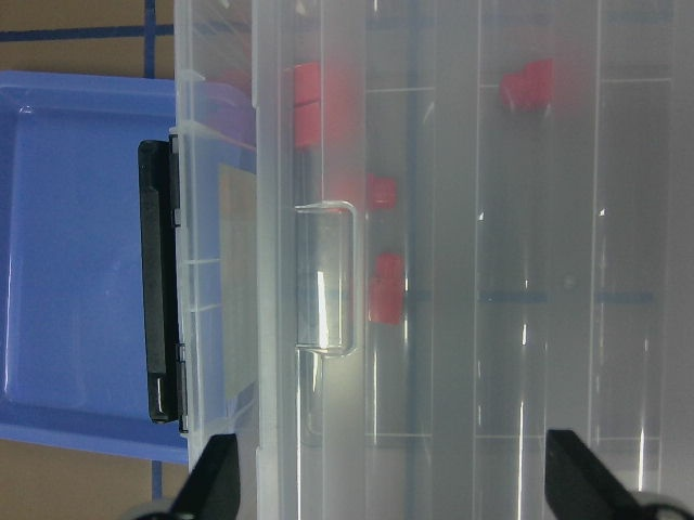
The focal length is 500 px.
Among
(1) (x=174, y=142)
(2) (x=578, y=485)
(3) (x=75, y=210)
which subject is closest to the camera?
(2) (x=578, y=485)

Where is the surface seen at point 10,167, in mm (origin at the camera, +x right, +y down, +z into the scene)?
(-318, -89, 470)

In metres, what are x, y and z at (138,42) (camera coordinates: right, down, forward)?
(-0.192, -0.199, 0.455)

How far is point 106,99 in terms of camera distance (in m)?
0.444

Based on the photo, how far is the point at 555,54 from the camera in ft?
1.372

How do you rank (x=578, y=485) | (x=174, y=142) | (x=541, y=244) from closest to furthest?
(x=578, y=485) → (x=174, y=142) → (x=541, y=244)

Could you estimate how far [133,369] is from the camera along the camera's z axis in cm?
47.1

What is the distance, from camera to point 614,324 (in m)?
0.430

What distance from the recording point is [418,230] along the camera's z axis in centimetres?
44.0

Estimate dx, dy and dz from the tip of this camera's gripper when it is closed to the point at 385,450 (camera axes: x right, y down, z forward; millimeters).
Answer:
(20, 112, 293)

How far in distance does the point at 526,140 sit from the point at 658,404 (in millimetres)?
254

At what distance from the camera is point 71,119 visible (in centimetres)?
46.6

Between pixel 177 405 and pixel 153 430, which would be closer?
pixel 177 405

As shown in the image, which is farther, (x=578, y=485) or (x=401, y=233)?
(x=401, y=233)

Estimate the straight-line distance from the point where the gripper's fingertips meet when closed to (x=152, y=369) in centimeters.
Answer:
20.9

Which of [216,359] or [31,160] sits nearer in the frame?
[216,359]

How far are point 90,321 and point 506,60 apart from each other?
442mm

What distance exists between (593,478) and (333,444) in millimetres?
367

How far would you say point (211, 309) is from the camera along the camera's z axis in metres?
0.303

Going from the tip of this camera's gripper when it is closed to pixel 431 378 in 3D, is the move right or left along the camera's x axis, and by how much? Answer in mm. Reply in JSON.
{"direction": "right", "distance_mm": 60}

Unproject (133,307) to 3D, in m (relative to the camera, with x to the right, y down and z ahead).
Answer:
(-0.201, 0.042, 0.468)

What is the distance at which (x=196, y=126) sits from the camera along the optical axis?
0.286 m

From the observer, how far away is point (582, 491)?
121 mm

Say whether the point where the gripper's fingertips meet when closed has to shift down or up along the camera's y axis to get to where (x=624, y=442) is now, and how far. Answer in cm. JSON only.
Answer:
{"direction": "down", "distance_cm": 9.9}

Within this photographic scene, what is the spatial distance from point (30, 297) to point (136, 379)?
12.9 cm

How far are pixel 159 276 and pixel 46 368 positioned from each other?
0.260 m

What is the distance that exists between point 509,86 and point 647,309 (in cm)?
22.3
